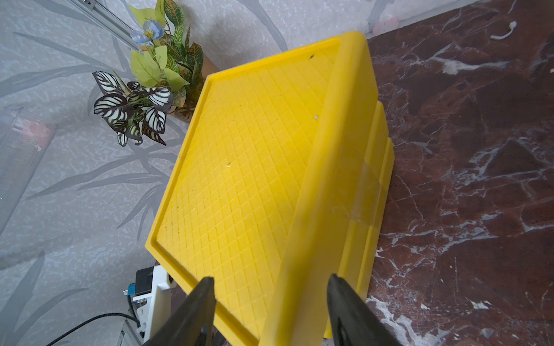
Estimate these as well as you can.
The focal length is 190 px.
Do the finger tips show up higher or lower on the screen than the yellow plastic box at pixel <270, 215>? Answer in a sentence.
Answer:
The finger tips are lower in the picture.
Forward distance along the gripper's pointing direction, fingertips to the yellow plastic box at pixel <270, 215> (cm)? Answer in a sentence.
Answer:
In the gripper's forward direction, the gap from the tips to the yellow plastic box at pixel <270, 215> measures 4.4 centimetres.
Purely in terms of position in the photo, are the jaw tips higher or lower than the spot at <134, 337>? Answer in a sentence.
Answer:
The jaw tips are higher in the photo.
